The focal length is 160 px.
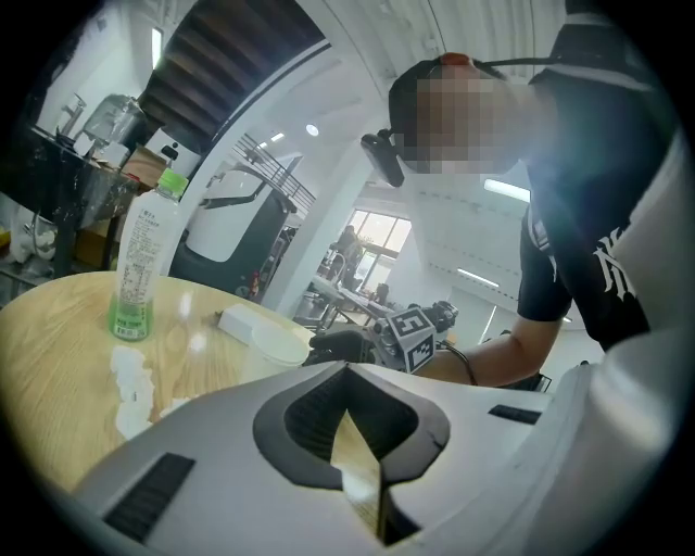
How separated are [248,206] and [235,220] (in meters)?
0.155

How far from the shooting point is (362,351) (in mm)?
256

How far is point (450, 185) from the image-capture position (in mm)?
2058

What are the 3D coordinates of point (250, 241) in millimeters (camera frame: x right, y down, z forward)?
(-826, -316, 1251)

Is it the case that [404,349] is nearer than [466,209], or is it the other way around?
[404,349]

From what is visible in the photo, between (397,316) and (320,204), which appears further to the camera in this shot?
(320,204)

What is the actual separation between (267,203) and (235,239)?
407 millimetres

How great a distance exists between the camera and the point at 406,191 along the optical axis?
8.509ft

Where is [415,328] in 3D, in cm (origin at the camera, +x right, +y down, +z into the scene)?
(10.2, 7.5, 23.2)

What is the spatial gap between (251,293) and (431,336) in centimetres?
155.8

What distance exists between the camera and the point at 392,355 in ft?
0.748

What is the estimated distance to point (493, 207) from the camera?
1911 millimetres

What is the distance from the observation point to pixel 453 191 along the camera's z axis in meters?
2.144

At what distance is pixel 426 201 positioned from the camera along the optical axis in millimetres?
2721

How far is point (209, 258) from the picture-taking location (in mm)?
1041

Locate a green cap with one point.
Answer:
(172, 182)

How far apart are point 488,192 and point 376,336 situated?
277.8 cm

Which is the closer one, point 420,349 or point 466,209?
point 420,349
